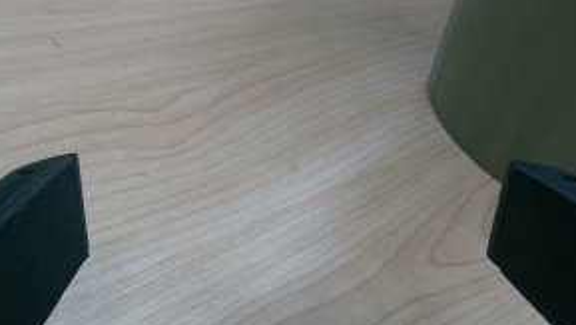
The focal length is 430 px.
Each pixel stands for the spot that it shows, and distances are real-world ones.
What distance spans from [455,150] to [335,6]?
146 millimetres

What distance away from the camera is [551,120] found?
0.168m

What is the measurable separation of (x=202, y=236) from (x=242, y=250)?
0.015 m

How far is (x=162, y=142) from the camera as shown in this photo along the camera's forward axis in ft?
0.577

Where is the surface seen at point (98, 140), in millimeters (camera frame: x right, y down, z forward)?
(-77, -9, 170)

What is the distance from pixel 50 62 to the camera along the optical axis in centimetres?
20.3

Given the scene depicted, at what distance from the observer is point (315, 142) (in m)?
0.192

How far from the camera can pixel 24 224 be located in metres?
0.068

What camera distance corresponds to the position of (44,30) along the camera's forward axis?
8.77 inches

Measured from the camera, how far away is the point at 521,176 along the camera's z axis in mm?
90

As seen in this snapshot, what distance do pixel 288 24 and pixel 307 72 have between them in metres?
0.055

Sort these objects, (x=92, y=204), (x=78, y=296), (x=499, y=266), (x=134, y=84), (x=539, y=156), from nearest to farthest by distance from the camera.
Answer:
(x=499, y=266) → (x=78, y=296) → (x=92, y=204) → (x=539, y=156) → (x=134, y=84)

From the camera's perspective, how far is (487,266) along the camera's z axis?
159mm

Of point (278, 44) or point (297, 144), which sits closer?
point (297, 144)

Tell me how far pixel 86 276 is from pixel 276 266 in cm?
6.0

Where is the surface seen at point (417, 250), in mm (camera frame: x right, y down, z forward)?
(45, 31, 159)

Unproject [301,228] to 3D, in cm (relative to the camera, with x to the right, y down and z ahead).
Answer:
(0.5, 2.4, 15.7)

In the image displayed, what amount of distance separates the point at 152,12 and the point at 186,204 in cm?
15.4

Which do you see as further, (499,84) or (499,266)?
(499,84)

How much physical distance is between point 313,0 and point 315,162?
16.4 centimetres

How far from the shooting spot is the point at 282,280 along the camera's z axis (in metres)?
0.140

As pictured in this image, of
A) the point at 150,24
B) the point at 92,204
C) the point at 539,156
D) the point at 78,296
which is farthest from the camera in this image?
the point at 150,24
